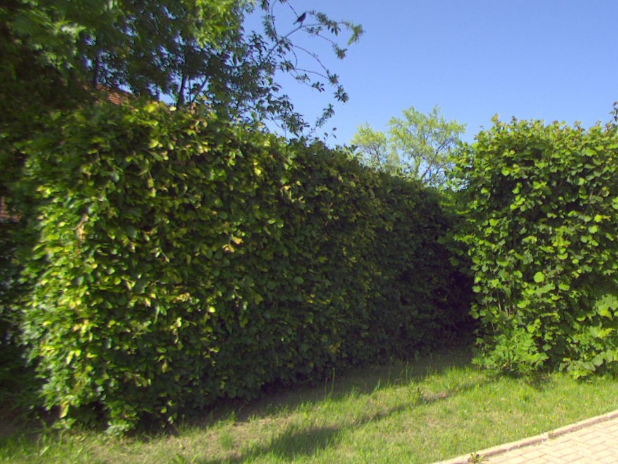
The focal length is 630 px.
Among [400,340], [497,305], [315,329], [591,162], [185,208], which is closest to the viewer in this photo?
[185,208]

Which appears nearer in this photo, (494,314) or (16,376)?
(16,376)

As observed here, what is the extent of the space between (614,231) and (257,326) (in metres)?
4.17

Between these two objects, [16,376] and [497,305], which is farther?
[497,305]

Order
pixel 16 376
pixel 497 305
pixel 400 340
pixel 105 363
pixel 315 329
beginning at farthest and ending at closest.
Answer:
pixel 400 340 > pixel 497 305 > pixel 315 329 > pixel 16 376 > pixel 105 363

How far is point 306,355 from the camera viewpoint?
593cm

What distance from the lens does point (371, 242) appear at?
267 inches

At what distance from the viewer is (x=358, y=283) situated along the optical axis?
6417mm

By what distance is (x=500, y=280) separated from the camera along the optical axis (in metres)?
7.23

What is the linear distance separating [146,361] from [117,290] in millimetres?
542

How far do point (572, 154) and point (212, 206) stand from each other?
13.0ft

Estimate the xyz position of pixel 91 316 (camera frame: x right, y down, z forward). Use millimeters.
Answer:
(-1479, 566, 4518)

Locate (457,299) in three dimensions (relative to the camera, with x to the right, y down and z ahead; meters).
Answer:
(2.19, 0.95, 8.99)

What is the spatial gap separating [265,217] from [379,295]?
2.13 m

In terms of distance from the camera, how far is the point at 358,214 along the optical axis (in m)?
6.41

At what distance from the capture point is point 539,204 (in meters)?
6.91

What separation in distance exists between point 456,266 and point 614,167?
279cm

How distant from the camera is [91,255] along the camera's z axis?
4.56 meters

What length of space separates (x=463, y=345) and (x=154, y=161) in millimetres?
5982

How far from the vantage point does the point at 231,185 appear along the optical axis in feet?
16.7

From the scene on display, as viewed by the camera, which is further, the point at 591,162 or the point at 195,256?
the point at 591,162

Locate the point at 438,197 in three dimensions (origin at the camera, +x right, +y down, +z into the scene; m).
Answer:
(1.75, -0.44, 8.31)

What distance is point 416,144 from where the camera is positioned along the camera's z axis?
52.3 m
